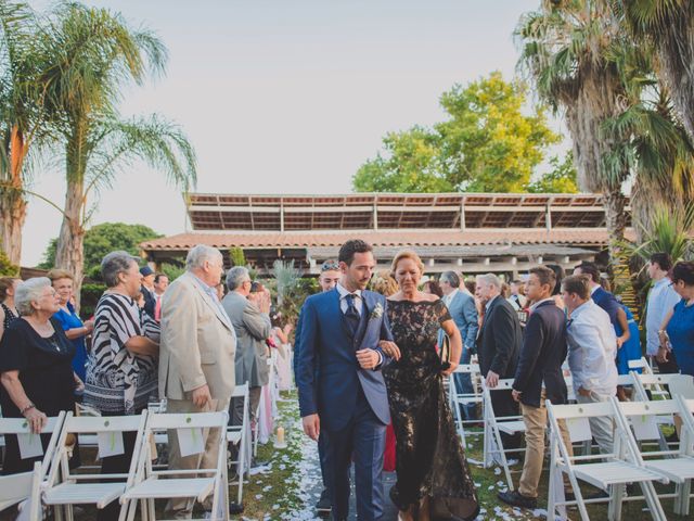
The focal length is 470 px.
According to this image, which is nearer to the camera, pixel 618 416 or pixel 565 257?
pixel 618 416

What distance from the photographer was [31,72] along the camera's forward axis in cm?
804

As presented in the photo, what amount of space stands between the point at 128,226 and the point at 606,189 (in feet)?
151

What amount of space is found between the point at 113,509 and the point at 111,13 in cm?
849

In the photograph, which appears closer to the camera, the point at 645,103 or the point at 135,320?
the point at 135,320

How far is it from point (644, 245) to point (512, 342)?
5.28 m

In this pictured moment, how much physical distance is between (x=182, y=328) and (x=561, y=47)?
1122 centimetres

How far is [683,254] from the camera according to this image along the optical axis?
838 centimetres

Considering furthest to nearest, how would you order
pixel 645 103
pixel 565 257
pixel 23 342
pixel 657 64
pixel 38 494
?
pixel 565 257
pixel 645 103
pixel 657 64
pixel 23 342
pixel 38 494

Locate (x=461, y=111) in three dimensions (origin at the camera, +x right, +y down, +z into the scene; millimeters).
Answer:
(7393, -9636, 30312)

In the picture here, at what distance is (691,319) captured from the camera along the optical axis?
4.66 m

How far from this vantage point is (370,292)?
3.32 m

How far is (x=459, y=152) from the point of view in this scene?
97.4ft

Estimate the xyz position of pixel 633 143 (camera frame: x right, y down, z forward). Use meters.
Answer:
(6.03, -2.45, 9.87)

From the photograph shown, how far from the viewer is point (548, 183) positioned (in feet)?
96.8

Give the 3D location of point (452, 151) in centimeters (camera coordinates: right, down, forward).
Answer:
(667, -688, 2961)

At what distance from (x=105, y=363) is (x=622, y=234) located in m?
11.2

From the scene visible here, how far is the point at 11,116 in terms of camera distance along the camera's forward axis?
25.8ft

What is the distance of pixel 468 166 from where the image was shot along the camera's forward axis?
1162 inches

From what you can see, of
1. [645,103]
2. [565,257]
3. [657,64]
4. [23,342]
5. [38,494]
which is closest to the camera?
[38,494]

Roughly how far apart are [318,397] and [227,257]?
1418cm

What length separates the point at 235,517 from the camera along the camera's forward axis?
4.04 metres

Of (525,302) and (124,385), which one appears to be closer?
(124,385)
